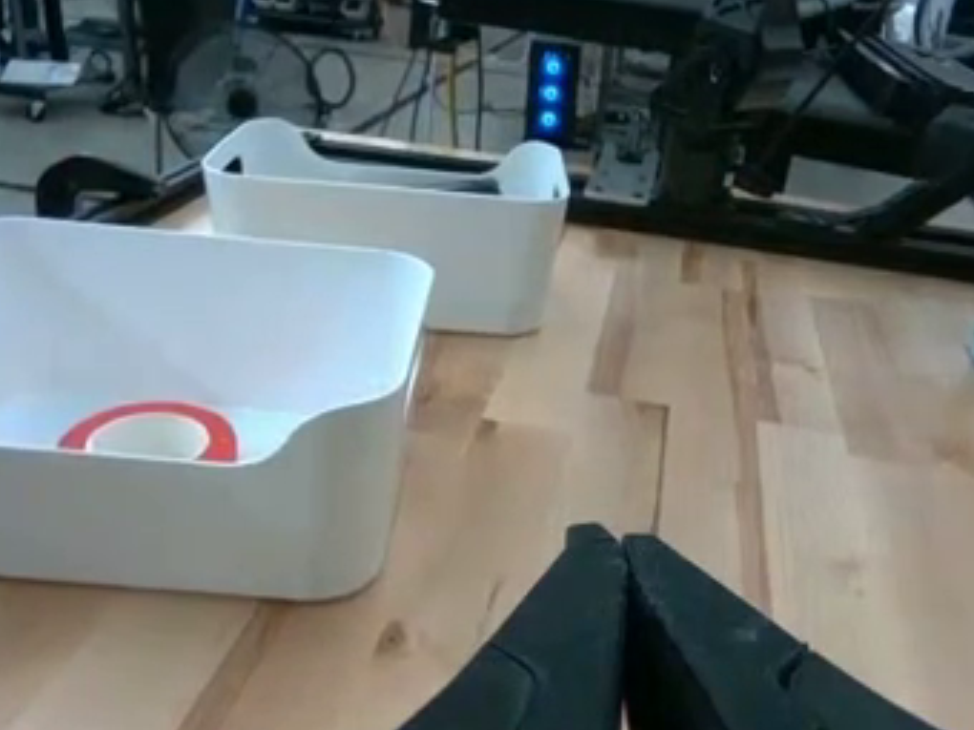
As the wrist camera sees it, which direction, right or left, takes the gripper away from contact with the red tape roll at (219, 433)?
right
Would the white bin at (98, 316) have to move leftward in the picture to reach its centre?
no
